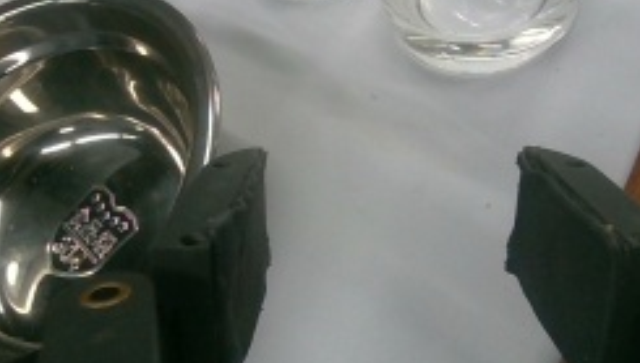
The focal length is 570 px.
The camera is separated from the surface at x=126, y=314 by 6.5 centimetres.
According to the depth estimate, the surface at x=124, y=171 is 20.3 centimetres from the camera.
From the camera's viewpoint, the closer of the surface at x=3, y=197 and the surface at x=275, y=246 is the surface at x=275, y=246.
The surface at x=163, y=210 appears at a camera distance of 19.1 centimetres.
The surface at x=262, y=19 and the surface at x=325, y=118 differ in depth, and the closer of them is the surface at x=325, y=118.
